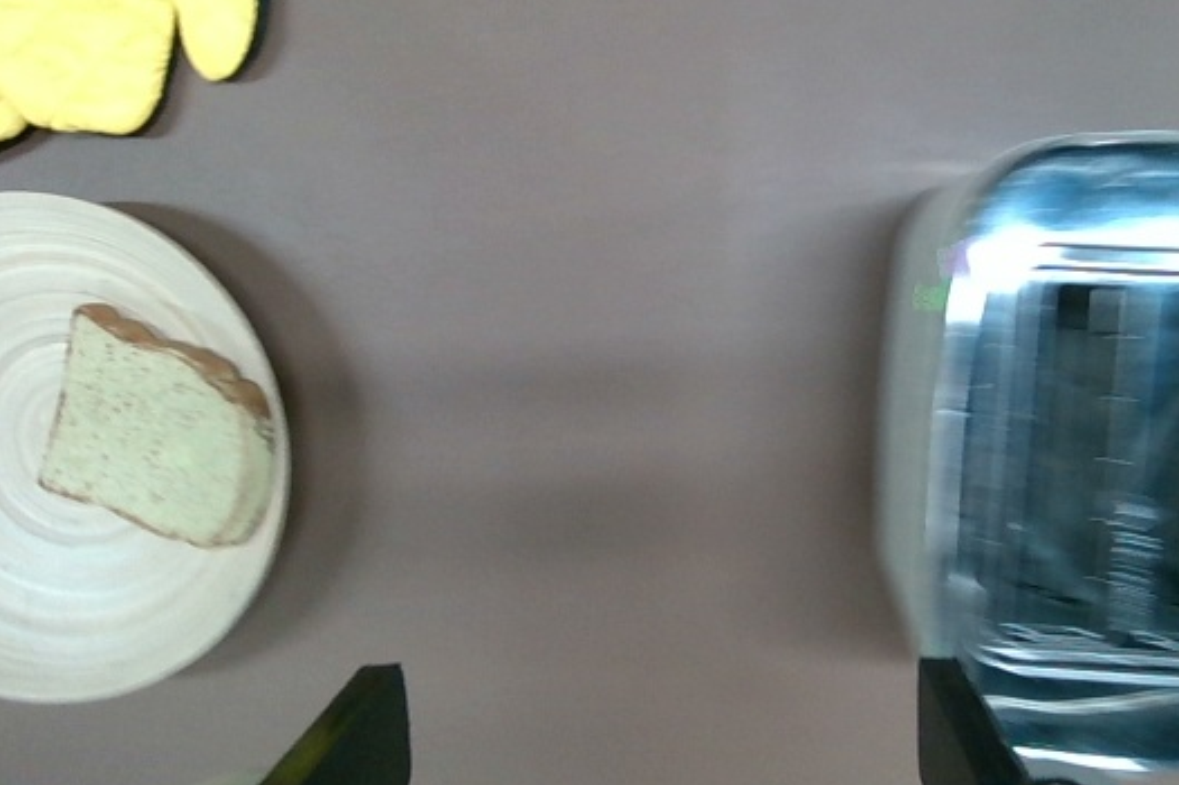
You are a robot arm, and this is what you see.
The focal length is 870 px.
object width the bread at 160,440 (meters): 0.132
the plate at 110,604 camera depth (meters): 0.540
